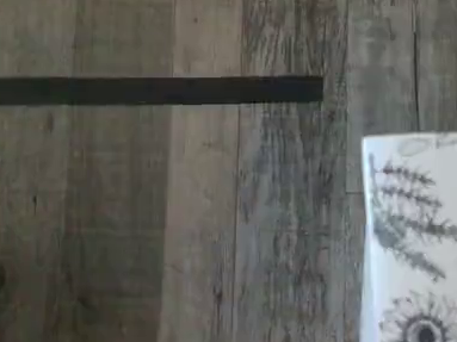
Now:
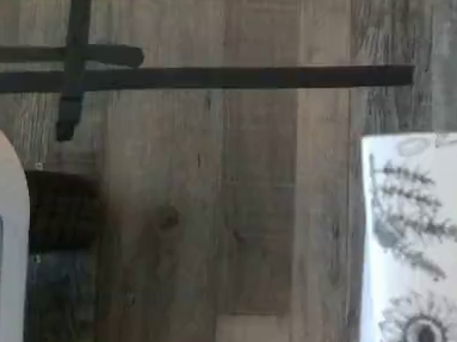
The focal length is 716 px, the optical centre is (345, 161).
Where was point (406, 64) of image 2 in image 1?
[314, 75]
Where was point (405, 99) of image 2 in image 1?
[311, 119]
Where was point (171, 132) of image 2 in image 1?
[0, 164]
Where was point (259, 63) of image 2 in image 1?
[120, 72]
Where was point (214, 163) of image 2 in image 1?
[56, 204]
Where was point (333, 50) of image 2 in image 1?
[219, 56]
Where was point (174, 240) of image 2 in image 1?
out of view
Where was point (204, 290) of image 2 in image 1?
out of view
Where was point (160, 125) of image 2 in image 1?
out of view
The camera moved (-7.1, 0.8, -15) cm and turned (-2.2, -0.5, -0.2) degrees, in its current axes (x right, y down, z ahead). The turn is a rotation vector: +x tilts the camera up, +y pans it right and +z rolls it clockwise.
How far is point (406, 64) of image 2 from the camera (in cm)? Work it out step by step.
Match in image 1: (314, 75)
Lens distortion: small
Corrected for the turn = (314, 75) rotated by (2.2, 0.5, 0.2) degrees = (320, 47)
Parallax in x = 320 - 406 = -86 px
Pixels from centre = 320 - 345 = -25 px
Depth = (focal length * move right - pixels from centre * move ahead) / parallax = (716 * (-7.1) - (-25) * (-15)) / (-86) = (-5083.6 - 375) / (-86) = -5458.6 / (-86) = 63.5 cm
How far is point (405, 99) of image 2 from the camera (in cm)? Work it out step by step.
Match in image 1: (311, 119)
Lens distortion: small
Corrected for the turn = (311, 119) rotated by (2.2, 0.5, 0.2) degrees = (317, 91)
Parallax in x = 317 - 405 = -88 px
Pixels from centre = 317 - 345 = -28 px
Depth = (focal length * move right - pixels from centre * move ahead) / parallax = (716 * (-7.1) - (-28) * (-15)) / (-88) = (-5083.6 - 420) / (-88) = -5503.6 / (-88) = 62.5 cm
